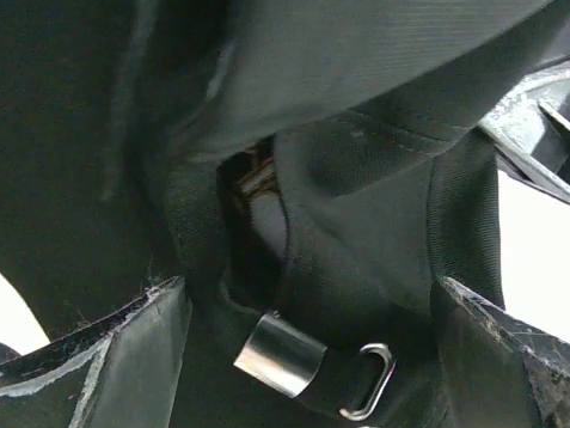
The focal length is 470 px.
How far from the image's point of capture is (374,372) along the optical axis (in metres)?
0.161

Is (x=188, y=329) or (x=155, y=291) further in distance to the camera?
(x=188, y=329)

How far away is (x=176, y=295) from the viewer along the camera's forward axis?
5.25 inches

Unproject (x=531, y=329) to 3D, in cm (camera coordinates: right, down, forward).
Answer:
(5.3, 2.5, 9.7)

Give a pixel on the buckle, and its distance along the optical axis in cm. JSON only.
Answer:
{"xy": [365, 380], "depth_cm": 16.0}

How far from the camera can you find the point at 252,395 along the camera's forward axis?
174mm

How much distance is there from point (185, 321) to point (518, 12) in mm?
127

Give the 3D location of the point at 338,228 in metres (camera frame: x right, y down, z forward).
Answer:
(0.019, 0.005, 0.166)

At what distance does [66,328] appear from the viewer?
0.169m

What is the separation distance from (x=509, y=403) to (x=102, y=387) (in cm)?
7.7

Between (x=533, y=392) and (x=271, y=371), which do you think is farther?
(x=271, y=371)

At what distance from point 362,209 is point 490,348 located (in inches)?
3.16

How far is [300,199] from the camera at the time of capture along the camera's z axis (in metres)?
0.159

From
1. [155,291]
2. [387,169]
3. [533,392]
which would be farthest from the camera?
[387,169]

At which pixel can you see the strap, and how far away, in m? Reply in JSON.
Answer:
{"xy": [314, 366], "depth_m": 0.158}

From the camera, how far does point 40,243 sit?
15.8 centimetres

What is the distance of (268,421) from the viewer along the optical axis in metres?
0.179

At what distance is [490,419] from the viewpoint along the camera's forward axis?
0.095m
